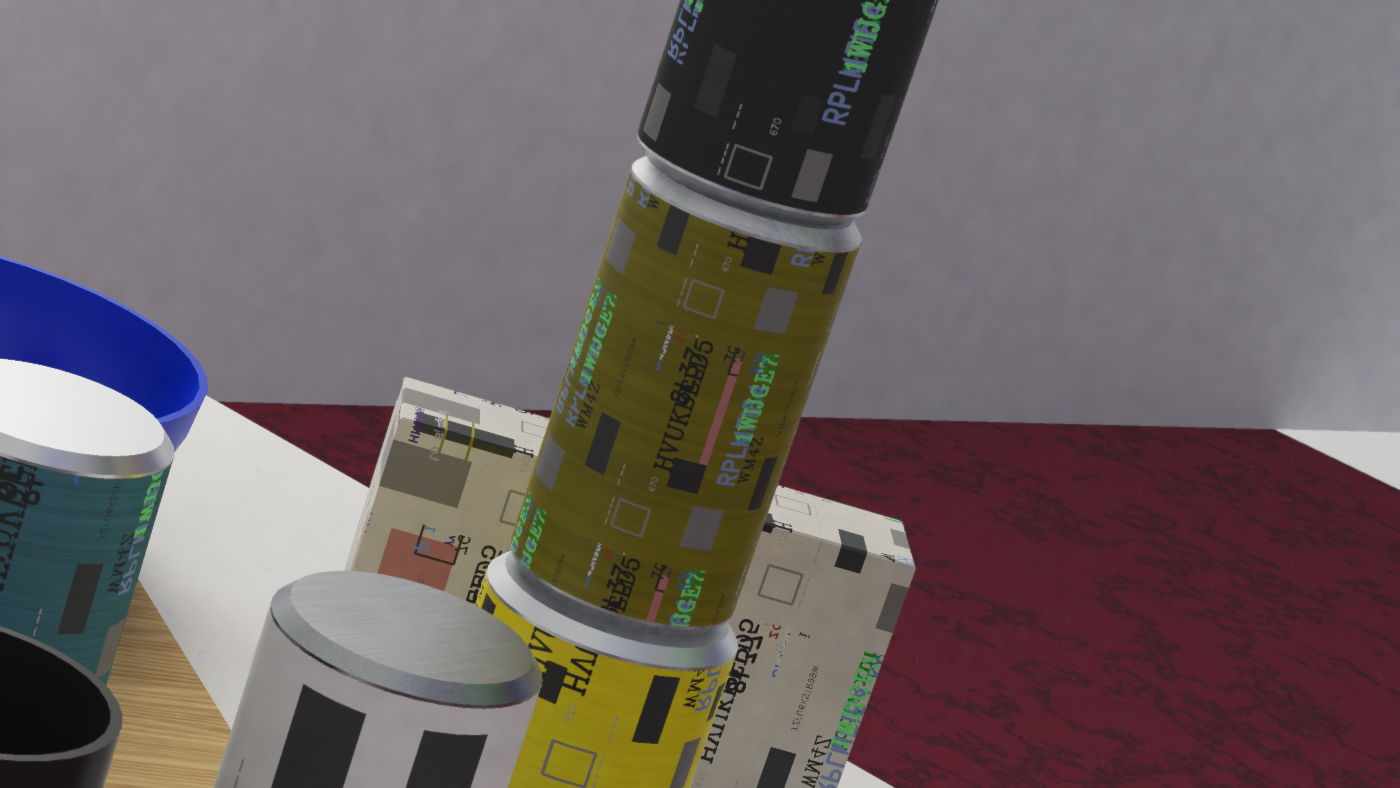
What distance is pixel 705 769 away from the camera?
1.23 m

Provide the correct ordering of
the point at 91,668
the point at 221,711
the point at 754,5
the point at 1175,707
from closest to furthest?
the point at 754,5, the point at 91,668, the point at 221,711, the point at 1175,707

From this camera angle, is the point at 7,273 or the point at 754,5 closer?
the point at 754,5

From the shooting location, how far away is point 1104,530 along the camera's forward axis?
4.97 m

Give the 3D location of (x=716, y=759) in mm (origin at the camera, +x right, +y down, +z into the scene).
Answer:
(5, 118, 1224)

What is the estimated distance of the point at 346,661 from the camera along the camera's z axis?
0.96 meters

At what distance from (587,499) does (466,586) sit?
0.18 metres

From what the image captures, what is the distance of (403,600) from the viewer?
3.299ft

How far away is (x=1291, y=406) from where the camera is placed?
5.78 m

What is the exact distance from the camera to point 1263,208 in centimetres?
551.2

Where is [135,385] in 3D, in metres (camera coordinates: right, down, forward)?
(-0.195, -0.003, 1.306)

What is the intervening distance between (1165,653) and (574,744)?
3.58 m

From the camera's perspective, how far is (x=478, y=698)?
0.96 metres

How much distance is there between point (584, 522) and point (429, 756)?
0.315ft

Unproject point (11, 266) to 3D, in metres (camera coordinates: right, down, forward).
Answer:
(-0.241, -0.045, 1.325)

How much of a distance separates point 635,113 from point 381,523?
3405 mm

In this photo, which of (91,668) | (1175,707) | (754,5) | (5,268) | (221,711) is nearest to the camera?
(754,5)

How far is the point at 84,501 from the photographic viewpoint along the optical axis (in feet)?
3.37

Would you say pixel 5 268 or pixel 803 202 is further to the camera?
pixel 5 268

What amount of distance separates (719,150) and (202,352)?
3331 mm

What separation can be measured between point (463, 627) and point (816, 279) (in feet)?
0.43

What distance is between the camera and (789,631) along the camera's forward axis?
121.2 cm

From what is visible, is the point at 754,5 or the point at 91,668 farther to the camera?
the point at 91,668
